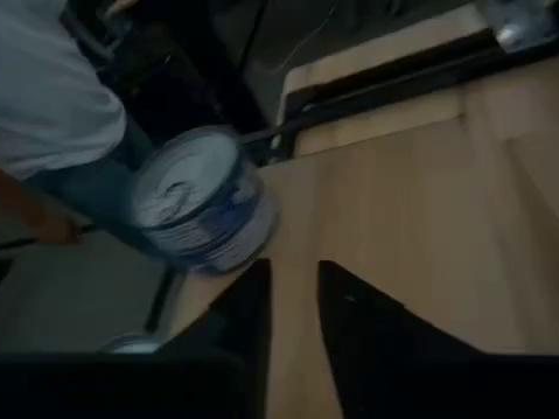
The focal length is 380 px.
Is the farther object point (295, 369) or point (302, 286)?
point (302, 286)

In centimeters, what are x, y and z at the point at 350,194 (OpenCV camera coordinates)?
(4.6, -1.0, 24.7)

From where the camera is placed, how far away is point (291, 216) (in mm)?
258

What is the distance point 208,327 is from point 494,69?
52.3cm

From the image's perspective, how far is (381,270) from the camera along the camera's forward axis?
0.205m

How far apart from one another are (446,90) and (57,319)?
1.793 m

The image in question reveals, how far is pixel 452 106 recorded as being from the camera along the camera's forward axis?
464 millimetres

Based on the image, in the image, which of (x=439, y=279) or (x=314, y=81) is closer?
(x=439, y=279)

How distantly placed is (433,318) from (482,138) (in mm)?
212

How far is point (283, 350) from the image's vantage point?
0.200 m

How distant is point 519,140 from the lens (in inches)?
15.45

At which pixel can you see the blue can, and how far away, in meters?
[202,213], 0.216 meters

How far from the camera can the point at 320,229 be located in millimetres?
241

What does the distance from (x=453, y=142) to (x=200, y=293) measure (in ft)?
0.618

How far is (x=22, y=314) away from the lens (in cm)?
178.5

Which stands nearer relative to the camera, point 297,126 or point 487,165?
point 487,165

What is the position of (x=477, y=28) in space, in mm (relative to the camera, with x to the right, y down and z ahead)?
(262, -239, 508)

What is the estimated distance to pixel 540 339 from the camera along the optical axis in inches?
11.02
